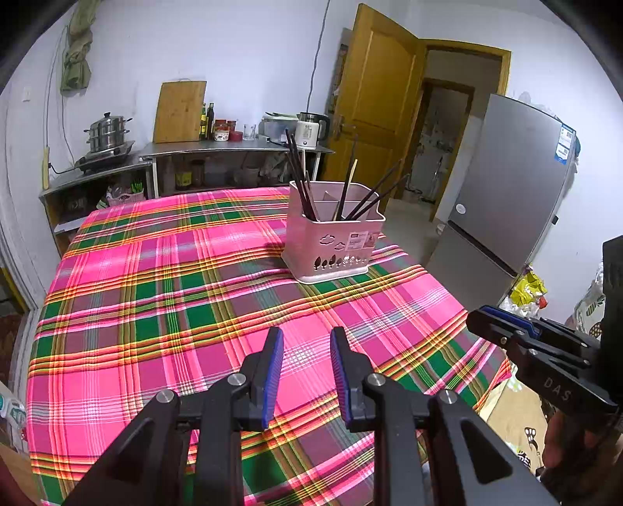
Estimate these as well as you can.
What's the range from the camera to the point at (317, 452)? Roughly 18.9 centimetres.
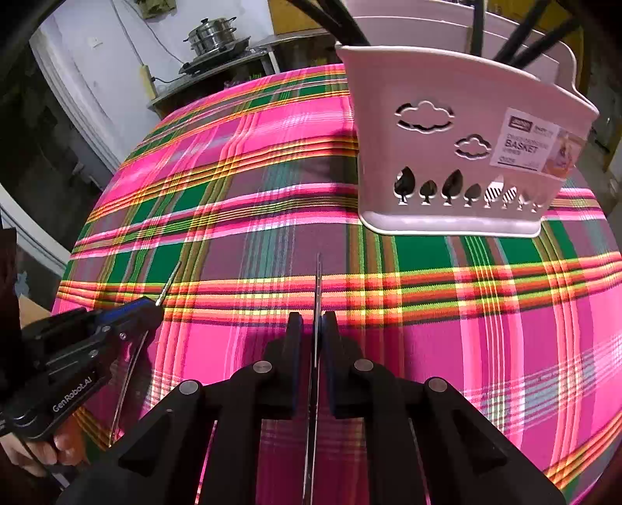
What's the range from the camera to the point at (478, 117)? Roughly 6.8 centimetres.
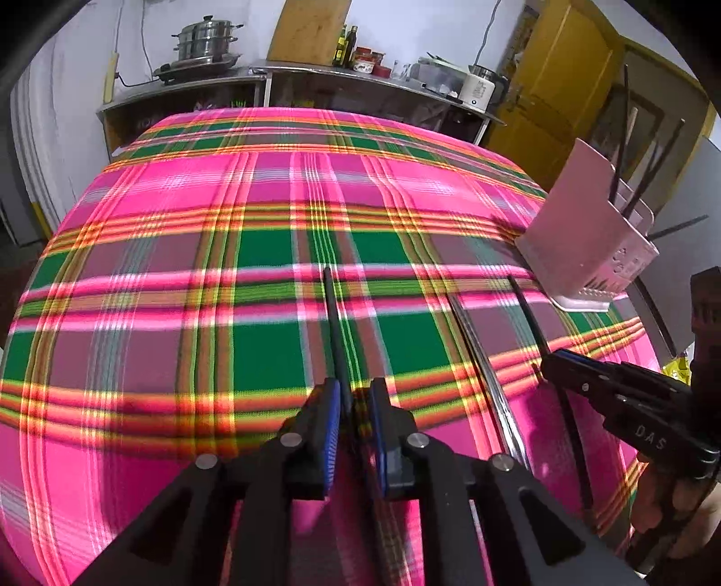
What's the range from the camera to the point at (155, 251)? Roughly 14.6 centimetres.
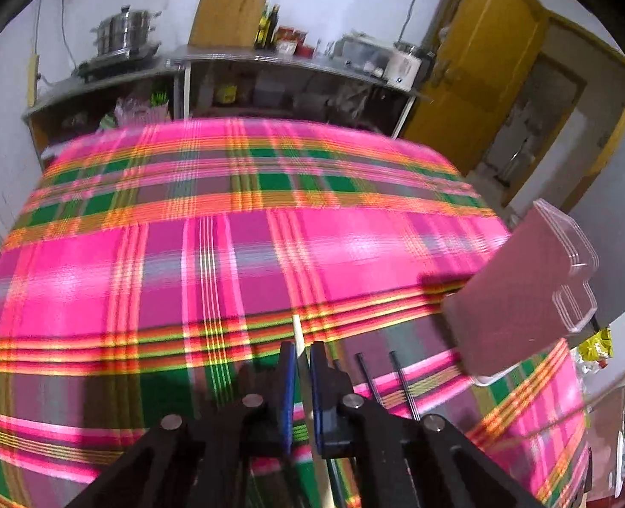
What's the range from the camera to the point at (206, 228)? Roughly 21.7 centimetres.
